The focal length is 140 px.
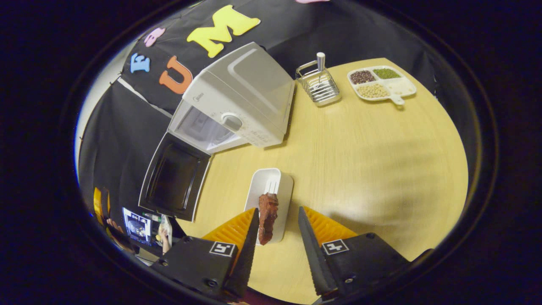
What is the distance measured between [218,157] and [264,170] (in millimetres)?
358

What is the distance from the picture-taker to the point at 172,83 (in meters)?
0.576

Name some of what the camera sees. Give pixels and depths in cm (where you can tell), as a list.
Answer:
- wire rack (319,84)
- compartment dish (381,83)
- microwave (237,101): 21.5 cm

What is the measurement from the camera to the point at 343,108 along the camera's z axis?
25.4 centimetres

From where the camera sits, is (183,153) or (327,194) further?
(183,153)

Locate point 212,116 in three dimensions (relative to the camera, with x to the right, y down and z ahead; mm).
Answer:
(-124, -91, 252)

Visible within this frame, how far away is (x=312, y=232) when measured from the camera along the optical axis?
8.9cm

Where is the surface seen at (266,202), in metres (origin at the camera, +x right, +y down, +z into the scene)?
(-0.008, 0.066, 0.161)

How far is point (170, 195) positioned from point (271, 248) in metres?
0.460

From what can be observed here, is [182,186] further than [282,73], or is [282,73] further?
[182,186]

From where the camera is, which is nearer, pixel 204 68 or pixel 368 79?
pixel 368 79

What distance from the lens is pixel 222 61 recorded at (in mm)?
188

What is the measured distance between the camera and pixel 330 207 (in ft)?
0.610

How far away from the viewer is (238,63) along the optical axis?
0.714ft

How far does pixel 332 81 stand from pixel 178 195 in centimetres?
67.5

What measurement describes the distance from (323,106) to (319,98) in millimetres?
24

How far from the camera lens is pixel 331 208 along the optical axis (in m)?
0.183

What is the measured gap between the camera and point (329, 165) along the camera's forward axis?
0.223 meters
